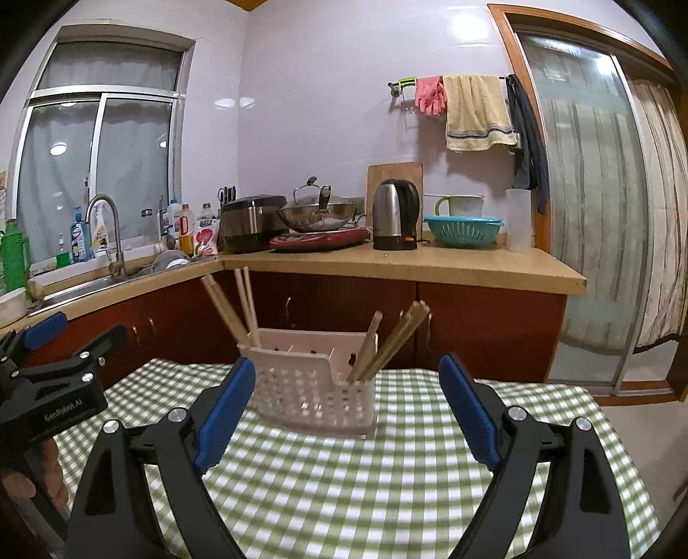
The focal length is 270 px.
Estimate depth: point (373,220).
The distance from the camera to point (373,220) is 86.1 centimetres.

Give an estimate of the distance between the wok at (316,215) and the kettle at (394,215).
The distance from the wok at (316,215) to the kettle at (394,215) is 28.6 centimetres.

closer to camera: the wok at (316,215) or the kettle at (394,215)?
Between the wok at (316,215) and the kettle at (394,215), the one closer to the camera is the kettle.

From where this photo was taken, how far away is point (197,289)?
In camera coordinates, point (197,289) has a depth of 84.6 centimetres.

